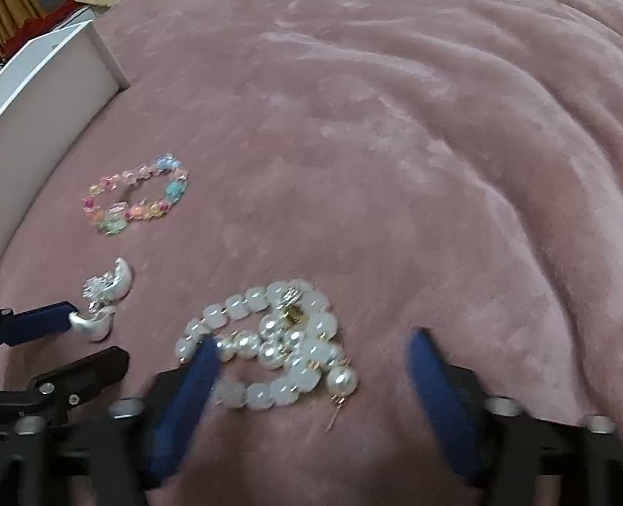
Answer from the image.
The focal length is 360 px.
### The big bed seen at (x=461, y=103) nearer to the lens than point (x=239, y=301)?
No

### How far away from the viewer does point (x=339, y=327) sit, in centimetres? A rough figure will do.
That's 13 cm.

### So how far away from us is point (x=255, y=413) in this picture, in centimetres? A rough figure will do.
Depth: 12 cm.

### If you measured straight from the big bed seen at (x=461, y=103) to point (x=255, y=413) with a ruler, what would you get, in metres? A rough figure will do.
Estimated: 0.18 m.

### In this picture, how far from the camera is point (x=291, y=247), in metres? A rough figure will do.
Point (x=291, y=247) sits about 0.16 m away.

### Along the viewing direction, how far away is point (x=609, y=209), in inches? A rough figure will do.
It's about 4 in away.

